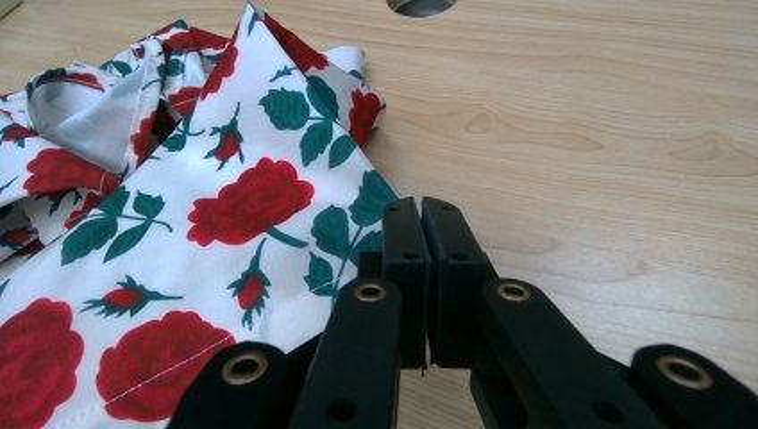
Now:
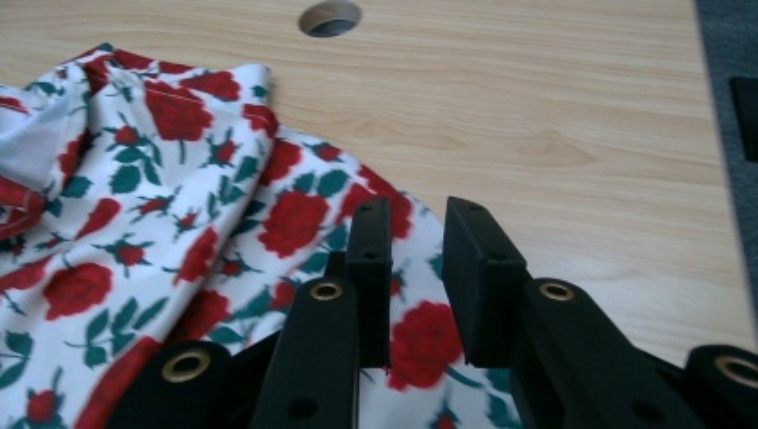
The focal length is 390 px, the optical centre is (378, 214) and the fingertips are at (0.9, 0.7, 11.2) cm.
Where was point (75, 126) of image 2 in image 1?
[149, 101]
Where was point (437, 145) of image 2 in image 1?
[567, 145]
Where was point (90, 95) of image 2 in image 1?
[166, 71]
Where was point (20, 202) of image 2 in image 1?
[97, 185]
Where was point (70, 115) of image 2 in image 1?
[144, 89]
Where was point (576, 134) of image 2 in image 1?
[746, 137]
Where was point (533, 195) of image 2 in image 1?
[699, 211]
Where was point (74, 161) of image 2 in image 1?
[147, 143]
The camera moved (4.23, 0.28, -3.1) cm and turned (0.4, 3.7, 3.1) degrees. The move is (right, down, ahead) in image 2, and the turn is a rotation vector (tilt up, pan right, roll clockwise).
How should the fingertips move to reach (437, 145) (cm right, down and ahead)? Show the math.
In image 1: (567, 145)
Lens distortion: small
Without the rotation = (567, 145) rotated by (-0.4, -3.7, -3.1) degrees = (533, 141)
Parallax in x = 533 - 437 = 96 px
Pixels from centre = 533 - 378 = 155 px
Depth = (focal length × move right - pixels from centre × move ahead) / parallax = (390 × 4.23 - 155 × (-3.1)) / 96 = (1649.7 - (-480.5)) / 96 = 2130.2 / 96 = 22.2 cm
Right of the camera = (x - centre x) × depth / focal length = (437 - 378) × 22.2 / 390 = 3.4 cm
Down from the camera = (y - centre y) × depth / focal length = (145 - 214) × 22.2 / 390 = -3.9 cm
Offset = (right, down, depth) - fingertips = (3.4, -3.9, 22.2) - (0.9, 0.7, 11.2) = (2.5, -4.6, 11.0) cm
Is that point where the fingertips would close? no
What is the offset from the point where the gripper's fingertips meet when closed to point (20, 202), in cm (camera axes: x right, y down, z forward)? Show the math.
In image 1: (97, 185)
Lens distortion: small
Without the rotation = (97, 185) rotated by (-0.4, -3.7, -3.1) degrees = (56, 203)
Parallax in x = 56 - 20 = 36 px
Pixels from centre = 56 - 378 = -322 px
Depth = (focal length × move right - pixels from centre × move ahead) / parallax = (390 × 4.23 - (-322) × (-3.1)) / 36 = (1649.7 - 998.2) / 36 = 651.5 / 36 = 18.1 cm
Right of the camera ≈ -16.8 cm
Down from the camera ≈ -0.5 cm
Offset = (right, down, depth) - fingertips = (-16.8, -0.5, 18.1) - (0.9, 0.7, 11.2) = (-17.7, -1.2, 6.9) cm
Is that point where the fingertips would close? no
